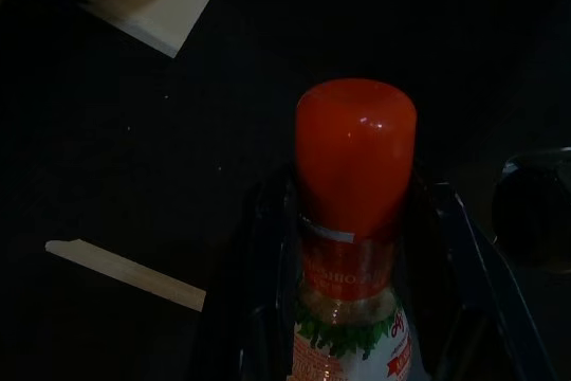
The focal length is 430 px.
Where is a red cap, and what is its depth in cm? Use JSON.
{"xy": [356, 124], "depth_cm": 7.9}
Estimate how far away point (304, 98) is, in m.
0.089
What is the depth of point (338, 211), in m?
0.086
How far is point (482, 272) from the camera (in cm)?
6.9
